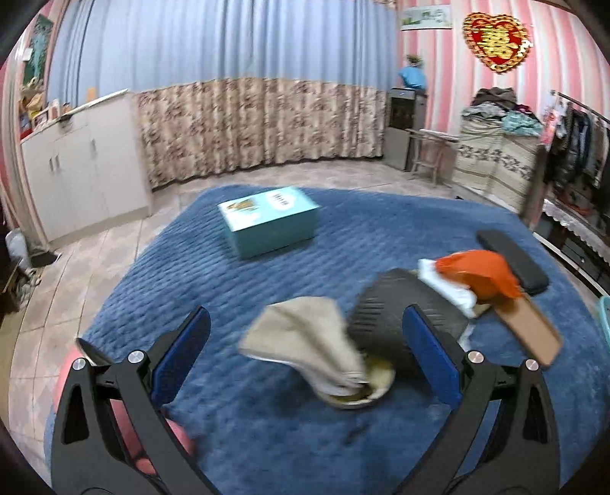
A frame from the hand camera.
Q1. Given the small dish at [365, 390] and the orange crumpled bag at [480, 270], return the one closer to the camera.
A: the small dish
B: the orange crumpled bag
A1. A

Q2. How much distance separates the camera from the blue quilted cover at [267, 274]?
A: 84.9 centimetres
B: 25.1 centimetres
C: 155.9 centimetres
D: 46.2 centimetres
A2. B

Q3. The white wad at [446, 286] vs the teal box at [271, 221]: is the first one farther from the camera?
A: Yes
B: No
A3. B

Q4. i need the depth for the beige crumpled cloth at [309, 335]
A: 25.8 centimetres
B: 14.9 centimetres
A4. B

